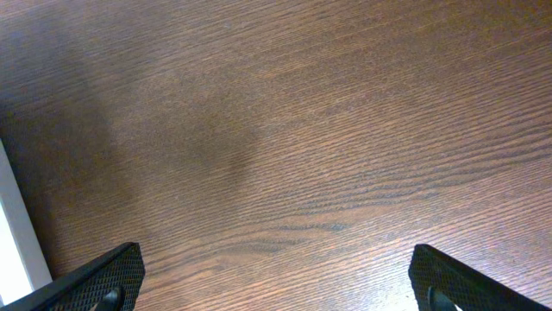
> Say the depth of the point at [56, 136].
About 23.4 centimetres
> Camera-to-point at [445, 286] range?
About 7.6 centimetres
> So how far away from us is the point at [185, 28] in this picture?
About 24.9 centimetres
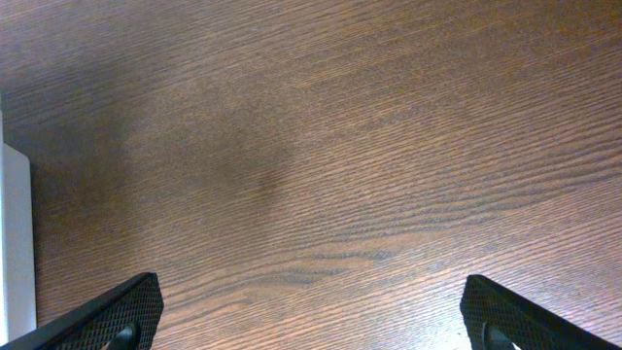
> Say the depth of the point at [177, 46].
About 24.8 centimetres
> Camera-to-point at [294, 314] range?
About 20.5 centimetres
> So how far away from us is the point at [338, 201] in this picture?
About 21.8 centimetres
